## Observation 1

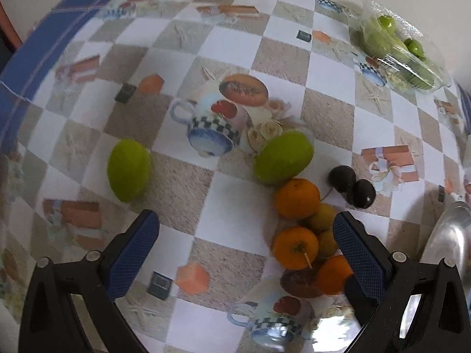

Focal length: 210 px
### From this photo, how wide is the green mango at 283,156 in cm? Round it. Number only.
4

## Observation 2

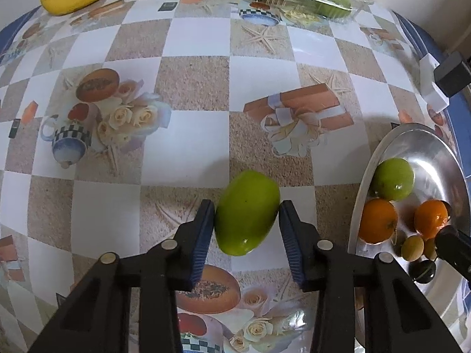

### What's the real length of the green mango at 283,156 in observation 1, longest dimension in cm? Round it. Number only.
6

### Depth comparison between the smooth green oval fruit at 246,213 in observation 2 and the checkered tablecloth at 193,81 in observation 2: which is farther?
checkered tablecloth

